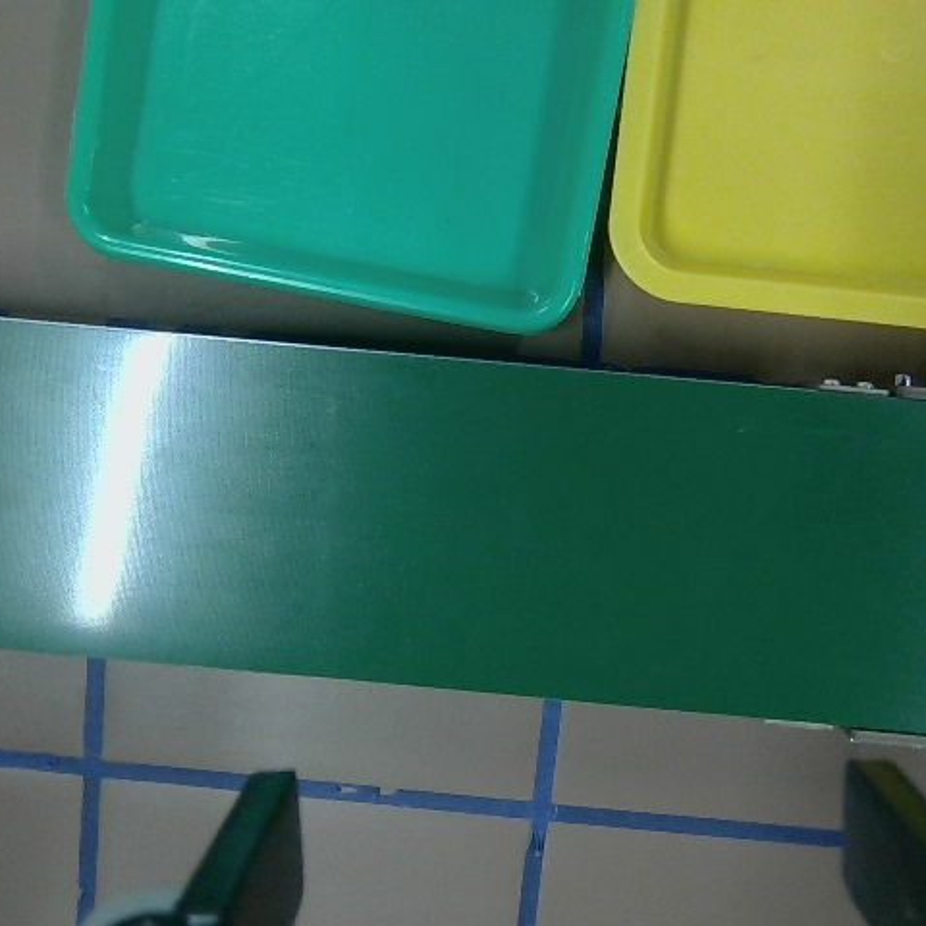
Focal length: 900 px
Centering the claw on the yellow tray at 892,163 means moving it 18 centimetres right and 17 centimetres up.
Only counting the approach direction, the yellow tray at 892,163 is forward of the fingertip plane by 30 centimetres.
